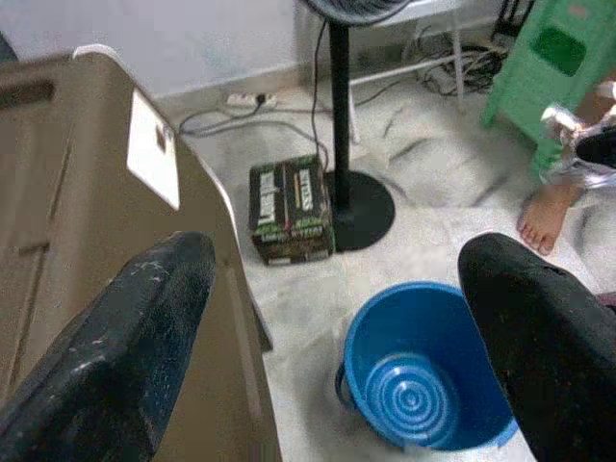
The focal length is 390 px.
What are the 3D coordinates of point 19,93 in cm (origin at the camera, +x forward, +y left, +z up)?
(27.1, 20.2, 9.8)

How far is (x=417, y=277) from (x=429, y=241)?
0.11m

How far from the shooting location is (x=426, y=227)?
1.02 meters

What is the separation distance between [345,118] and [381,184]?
11.51 inches

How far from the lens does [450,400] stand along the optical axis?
2.502 feet

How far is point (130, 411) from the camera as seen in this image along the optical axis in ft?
0.20

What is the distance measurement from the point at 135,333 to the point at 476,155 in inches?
48.87

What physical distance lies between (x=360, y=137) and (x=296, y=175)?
38.4 cm

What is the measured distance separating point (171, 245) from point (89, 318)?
2.6 cm

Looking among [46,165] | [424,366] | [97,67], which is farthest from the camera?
[424,366]

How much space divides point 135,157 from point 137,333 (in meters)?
0.23

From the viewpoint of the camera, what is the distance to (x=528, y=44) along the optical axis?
1015 millimetres

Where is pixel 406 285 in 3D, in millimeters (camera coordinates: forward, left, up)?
(673, -165, -89)

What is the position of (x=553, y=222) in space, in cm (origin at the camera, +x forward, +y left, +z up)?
(94.5, -59.0, 2.7)

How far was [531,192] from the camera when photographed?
1.06 metres

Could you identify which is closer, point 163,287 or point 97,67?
point 163,287

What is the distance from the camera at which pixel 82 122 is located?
9.60 inches

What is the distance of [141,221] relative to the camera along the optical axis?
0.24 m

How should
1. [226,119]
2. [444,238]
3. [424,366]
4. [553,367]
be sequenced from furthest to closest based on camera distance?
[226,119] > [444,238] > [424,366] > [553,367]

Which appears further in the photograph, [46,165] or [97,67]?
[97,67]

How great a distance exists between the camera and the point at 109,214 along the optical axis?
0.22 meters

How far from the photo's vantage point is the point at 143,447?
6.7cm

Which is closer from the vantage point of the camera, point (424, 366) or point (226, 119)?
point (424, 366)
